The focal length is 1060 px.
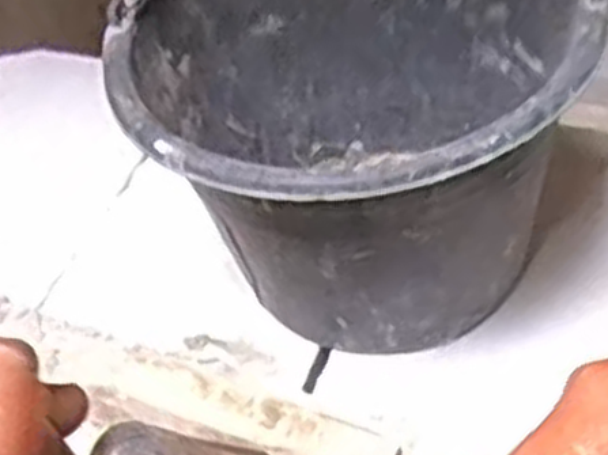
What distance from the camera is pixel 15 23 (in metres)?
1.771

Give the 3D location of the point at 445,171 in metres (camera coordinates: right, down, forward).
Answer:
(0.067, -0.026, 0.497)

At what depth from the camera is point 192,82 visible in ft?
2.199

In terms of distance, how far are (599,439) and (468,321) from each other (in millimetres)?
404

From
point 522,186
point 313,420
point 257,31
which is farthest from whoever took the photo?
point 257,31

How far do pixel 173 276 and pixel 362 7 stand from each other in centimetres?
22.1

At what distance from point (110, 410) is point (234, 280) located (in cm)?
14.7

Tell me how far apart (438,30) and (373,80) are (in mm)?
62

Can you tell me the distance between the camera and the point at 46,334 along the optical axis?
683mm

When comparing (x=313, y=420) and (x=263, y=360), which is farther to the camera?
(x=263, y=360)

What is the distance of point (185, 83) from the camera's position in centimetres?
66.5

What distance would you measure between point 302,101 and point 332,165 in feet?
0.187

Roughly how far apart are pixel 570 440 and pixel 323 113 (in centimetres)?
53.0

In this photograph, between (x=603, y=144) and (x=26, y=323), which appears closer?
(x=26, y=323)

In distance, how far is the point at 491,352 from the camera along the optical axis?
26.03 inches

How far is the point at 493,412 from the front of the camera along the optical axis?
633mm

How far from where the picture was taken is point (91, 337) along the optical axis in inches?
26.52

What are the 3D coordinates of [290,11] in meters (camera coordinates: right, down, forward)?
(-0.008, -0.142, 0.711)

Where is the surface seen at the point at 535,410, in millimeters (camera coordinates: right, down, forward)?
(141, 112, 637)

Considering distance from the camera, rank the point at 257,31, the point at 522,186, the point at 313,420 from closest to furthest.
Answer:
the point at 313,420, the point at 522,186, the point at 257,31

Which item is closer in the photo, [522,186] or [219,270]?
[522,186]

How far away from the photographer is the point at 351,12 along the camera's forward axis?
0.720m

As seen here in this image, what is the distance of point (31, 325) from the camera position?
688 millimetres
